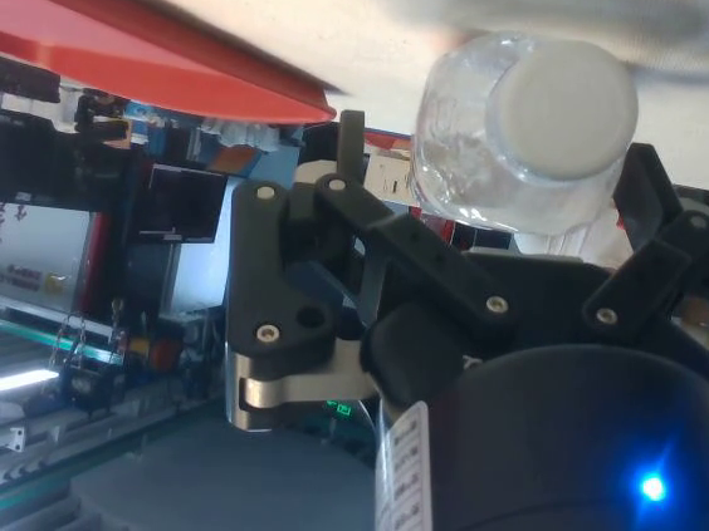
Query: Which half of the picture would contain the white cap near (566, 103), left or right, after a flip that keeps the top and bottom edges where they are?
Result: Left
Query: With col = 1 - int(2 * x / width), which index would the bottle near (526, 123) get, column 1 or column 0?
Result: Column 0
